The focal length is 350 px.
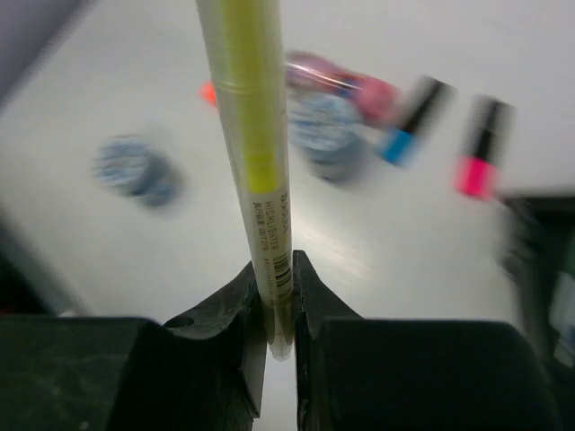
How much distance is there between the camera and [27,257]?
460 millimetres

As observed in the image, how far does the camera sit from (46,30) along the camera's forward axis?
59.2 centimetres

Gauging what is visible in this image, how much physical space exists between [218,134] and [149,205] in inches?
4.79

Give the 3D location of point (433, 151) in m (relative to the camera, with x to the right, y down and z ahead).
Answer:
(0.144, -0.064, 0.367)

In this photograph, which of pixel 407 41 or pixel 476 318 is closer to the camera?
pixel 476 318

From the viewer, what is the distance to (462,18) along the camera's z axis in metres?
0.399

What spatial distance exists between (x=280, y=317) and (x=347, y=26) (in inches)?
16.74

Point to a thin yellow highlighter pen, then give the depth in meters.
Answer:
(252, 135), 0.058 meters

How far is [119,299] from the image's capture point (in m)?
0.412

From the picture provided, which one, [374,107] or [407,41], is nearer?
[374,107]

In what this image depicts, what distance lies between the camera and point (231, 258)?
0.391 meters

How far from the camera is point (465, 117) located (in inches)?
14.49

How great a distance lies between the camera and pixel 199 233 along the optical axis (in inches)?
16.07

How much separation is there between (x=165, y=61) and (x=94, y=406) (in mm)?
539

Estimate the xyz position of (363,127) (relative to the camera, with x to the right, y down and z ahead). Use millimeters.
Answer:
(76, -96, 393)

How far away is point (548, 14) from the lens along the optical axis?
376mm
